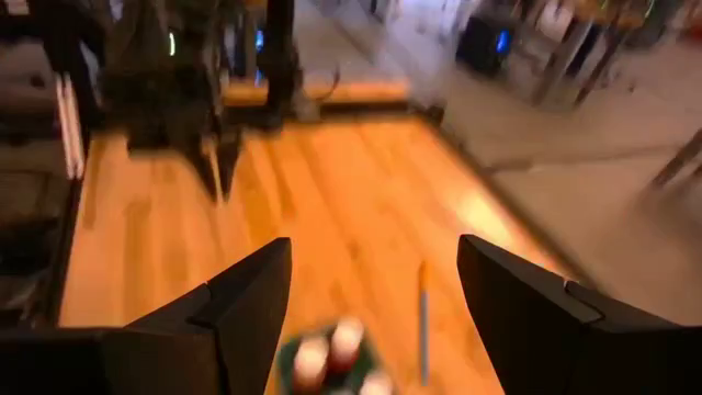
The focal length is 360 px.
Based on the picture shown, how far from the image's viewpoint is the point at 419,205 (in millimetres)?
667

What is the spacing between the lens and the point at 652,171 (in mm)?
2784

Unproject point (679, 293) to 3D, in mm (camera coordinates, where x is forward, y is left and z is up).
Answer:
(1863, -1734, -520)

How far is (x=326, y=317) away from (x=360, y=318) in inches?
1.79

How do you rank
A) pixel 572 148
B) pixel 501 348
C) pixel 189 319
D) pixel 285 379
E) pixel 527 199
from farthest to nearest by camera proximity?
pixel 572 148
pixel 527 199
pixel 285 379
pixel 501 348
pixel 189 319

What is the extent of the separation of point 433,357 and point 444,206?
0.981 ft

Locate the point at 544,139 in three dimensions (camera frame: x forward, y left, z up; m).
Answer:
(2.850, -1.561, 0.439)

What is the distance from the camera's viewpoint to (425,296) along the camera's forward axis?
0.519 m

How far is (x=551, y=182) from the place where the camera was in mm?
2428

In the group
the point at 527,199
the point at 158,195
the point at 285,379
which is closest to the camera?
the point at 285,379

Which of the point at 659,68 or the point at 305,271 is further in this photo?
the point at 659,68

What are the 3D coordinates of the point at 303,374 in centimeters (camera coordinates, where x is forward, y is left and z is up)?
(31.9, 4.2, -16.1)

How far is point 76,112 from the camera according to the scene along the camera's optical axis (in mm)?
576

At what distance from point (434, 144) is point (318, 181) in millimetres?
324

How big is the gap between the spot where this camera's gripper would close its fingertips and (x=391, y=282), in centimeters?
43.6

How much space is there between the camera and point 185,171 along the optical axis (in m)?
0.621

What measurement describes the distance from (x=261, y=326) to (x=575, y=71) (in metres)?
4.039

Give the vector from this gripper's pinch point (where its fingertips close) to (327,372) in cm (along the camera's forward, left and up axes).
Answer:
(25.0, 3.3, -16.0)

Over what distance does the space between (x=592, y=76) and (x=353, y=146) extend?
3450 millimetres

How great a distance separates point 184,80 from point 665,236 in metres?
2.828

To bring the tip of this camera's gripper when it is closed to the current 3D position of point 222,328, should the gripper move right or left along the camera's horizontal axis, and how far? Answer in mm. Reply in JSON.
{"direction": "left", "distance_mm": 32}

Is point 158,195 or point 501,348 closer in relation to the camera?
point 501,348

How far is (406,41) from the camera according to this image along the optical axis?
396.3 centimetres

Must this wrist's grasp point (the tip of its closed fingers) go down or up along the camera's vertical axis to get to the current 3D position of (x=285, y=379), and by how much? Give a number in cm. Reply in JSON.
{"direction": "down", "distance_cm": 17.1}

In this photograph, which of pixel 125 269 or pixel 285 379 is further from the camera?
pixel 125 269

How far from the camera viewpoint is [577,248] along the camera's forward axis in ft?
6.539

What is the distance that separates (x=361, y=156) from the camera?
2.467 feet
